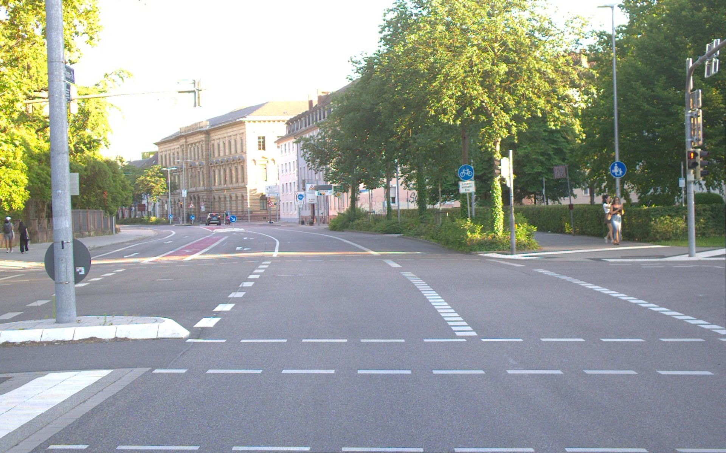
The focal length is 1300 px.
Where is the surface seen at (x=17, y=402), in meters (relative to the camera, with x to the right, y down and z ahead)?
(-2.73, 1.43, 10.31)

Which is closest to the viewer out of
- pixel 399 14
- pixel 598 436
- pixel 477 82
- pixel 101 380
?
pixel 598 436

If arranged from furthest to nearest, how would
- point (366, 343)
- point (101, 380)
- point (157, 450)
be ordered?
point (366, 343) → point (101, 380) → point (157, 450)

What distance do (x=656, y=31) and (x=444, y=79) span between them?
9.93 m

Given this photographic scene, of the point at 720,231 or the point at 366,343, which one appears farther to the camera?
the point at 720,231

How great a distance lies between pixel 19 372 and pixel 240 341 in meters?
3.14

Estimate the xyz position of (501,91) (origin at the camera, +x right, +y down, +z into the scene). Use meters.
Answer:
(4.93, -4.56, 45.43)

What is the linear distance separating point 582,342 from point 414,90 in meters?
29.0

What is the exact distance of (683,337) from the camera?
15.7 m

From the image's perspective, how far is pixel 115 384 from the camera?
11362 millimetres

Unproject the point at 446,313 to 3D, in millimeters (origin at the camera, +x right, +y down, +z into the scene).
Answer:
(1281, 1347, 19255)

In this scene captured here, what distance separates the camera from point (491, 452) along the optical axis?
820 centimetres

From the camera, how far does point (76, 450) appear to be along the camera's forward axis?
814cm

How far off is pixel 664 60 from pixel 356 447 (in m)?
41.1

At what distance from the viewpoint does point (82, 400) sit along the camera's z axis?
33.9 feet

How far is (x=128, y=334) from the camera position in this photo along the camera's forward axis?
1548cm

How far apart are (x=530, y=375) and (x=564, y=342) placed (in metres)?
3.10

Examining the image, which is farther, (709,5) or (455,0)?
(709,5)

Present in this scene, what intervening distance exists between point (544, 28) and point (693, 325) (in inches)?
1031

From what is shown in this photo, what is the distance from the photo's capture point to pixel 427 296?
73.7ft

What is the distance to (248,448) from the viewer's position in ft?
27.3

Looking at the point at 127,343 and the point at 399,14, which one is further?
the point at 399,14

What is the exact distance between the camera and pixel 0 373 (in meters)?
12.8
